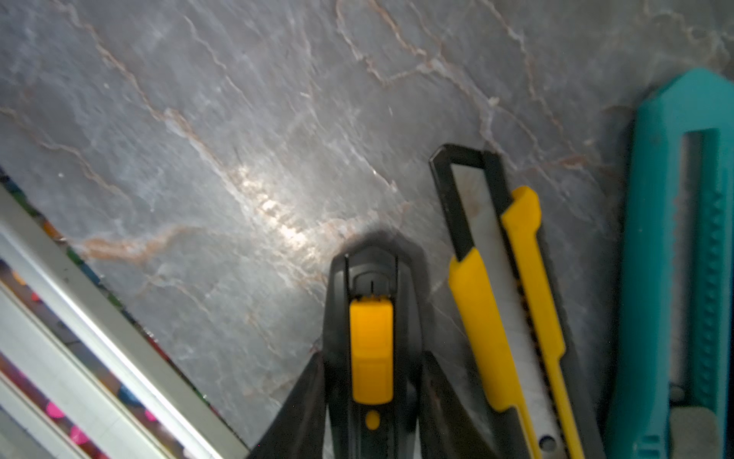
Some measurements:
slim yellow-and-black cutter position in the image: <500, 302>
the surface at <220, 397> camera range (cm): 9.9
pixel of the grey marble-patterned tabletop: <198, 119>
